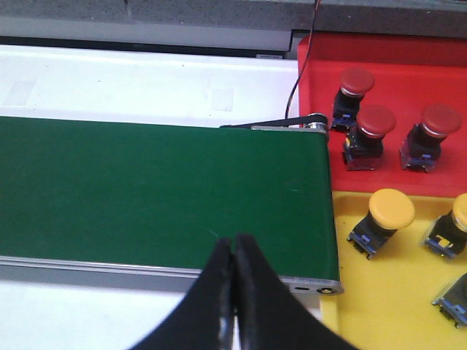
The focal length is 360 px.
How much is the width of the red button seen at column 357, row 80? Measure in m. 0.035 meters
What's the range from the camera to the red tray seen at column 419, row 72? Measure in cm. 50.6 centimeters
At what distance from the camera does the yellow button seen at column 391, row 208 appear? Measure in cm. 30.7 centimeters
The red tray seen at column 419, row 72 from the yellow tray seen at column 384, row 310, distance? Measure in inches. 13.3 inches
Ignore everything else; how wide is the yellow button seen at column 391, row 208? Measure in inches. 1.4 inches
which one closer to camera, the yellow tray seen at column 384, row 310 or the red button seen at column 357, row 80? The yellow tray
